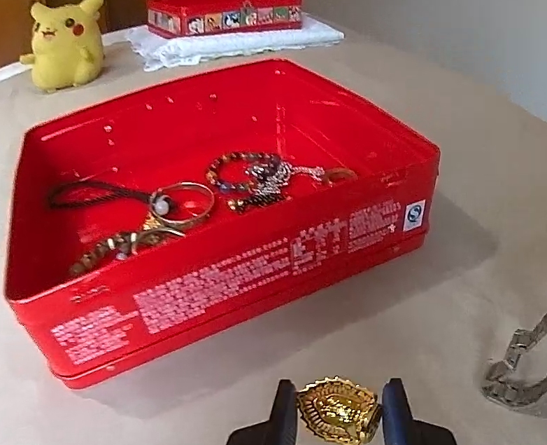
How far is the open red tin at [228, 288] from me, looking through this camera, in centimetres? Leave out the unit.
21.3
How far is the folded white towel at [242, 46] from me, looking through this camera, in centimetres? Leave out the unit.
67.4
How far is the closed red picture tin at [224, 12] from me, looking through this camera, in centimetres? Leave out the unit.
68.7
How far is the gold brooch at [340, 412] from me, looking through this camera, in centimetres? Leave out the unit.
11.3
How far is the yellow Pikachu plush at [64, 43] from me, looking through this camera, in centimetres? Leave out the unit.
56.9
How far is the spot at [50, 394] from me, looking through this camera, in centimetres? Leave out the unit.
19.7
